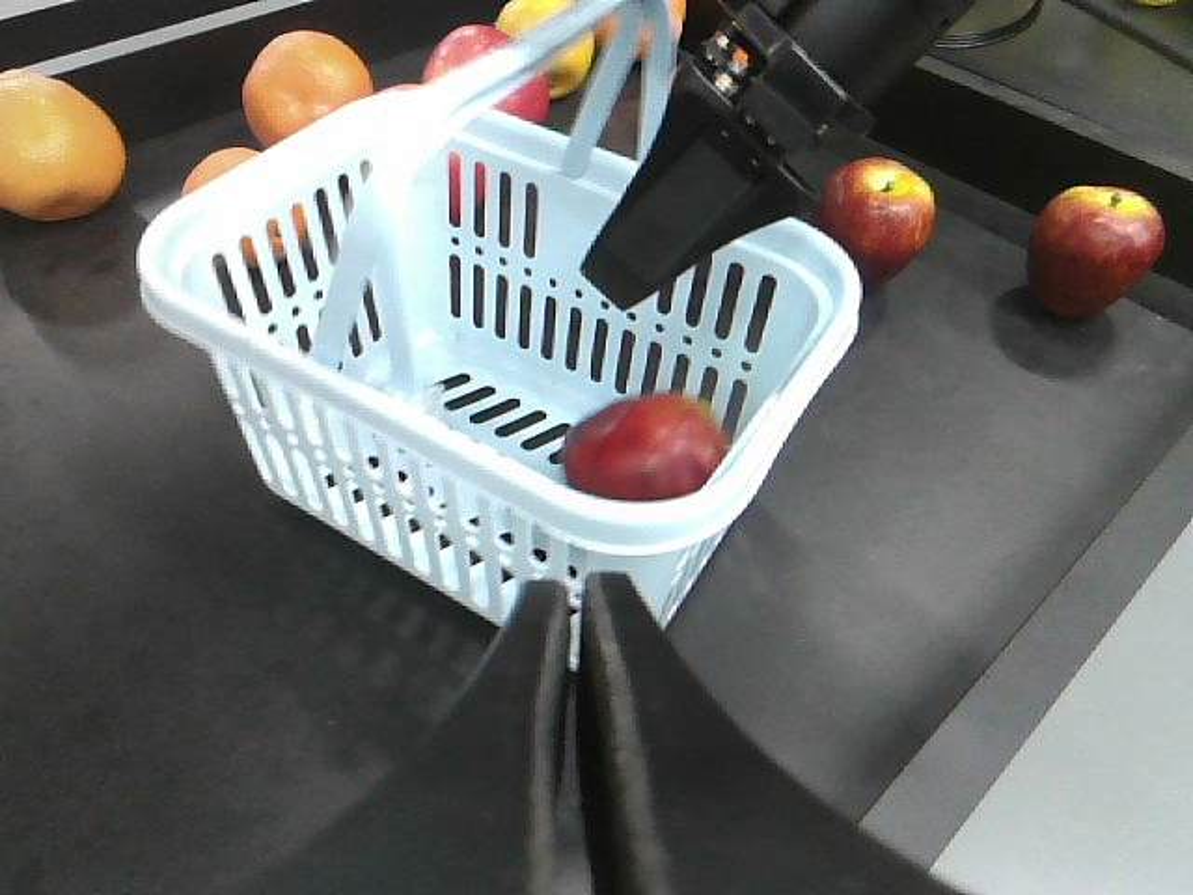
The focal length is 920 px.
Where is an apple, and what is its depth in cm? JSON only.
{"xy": [1095, 243], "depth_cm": 56.4}
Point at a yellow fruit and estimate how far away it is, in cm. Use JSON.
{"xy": [64, 159], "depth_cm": 59.0}
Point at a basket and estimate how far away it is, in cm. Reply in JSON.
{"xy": [396, 316], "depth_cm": 30.1}
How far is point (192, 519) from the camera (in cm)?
46.9
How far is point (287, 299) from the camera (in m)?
0.466
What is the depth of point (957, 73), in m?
0.708
